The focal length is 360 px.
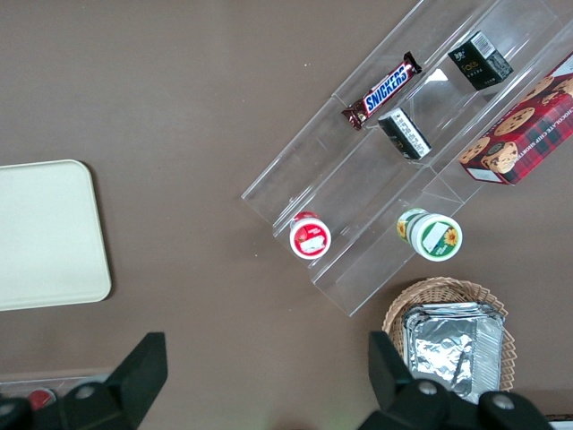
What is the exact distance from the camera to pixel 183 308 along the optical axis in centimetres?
66.0

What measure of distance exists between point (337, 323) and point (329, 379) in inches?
4.44

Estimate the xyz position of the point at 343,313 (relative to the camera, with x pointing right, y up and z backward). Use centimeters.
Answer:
(9.6, -18.9, -66.7)

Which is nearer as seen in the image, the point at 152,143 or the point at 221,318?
the point at 152,143

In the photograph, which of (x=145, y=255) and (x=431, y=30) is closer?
(x=431, y=30)

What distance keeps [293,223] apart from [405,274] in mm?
312

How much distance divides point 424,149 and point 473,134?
89 millimetres

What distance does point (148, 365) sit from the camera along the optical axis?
0.123 m

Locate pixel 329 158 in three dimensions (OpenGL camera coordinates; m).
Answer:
(0.064, 0.093, -0.613)

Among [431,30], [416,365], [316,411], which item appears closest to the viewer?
[431,30]

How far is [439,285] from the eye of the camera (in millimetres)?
627

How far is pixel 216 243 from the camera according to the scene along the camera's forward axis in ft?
2.091

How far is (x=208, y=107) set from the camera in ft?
1.956

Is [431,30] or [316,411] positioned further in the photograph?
[316,411]

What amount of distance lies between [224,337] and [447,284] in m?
0.417

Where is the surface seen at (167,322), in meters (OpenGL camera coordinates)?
(-0.231, -0.204, -0.663)

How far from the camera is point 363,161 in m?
0.614

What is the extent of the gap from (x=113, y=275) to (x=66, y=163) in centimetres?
21.0

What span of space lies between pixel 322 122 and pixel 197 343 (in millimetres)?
465

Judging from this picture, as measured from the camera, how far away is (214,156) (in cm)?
61.0

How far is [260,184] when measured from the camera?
2.027 feet

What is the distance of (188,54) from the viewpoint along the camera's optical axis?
58.1 centimetres

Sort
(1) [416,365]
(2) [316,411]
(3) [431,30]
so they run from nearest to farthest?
(3) [431,30]
(1) [416,365]
(2) [316,411]
